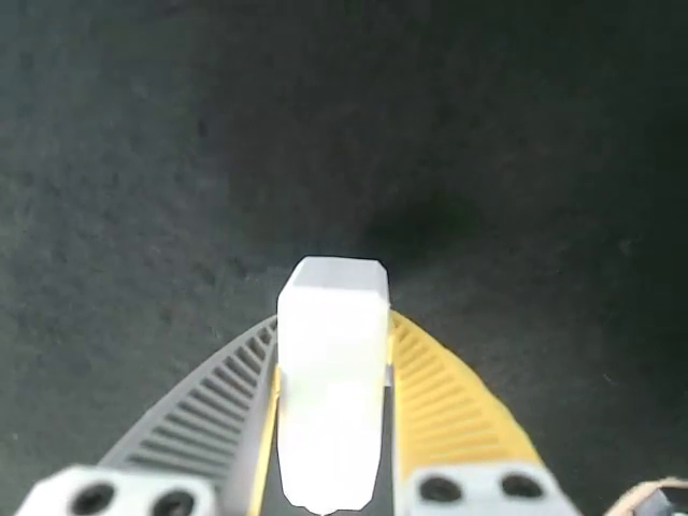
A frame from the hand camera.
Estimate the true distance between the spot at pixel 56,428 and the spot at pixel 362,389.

12 cm

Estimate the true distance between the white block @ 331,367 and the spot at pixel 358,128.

6 cm

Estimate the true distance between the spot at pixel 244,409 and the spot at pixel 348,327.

3 cm

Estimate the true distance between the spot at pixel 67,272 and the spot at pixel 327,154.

9 cm

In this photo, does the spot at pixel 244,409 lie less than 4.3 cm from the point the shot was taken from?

no

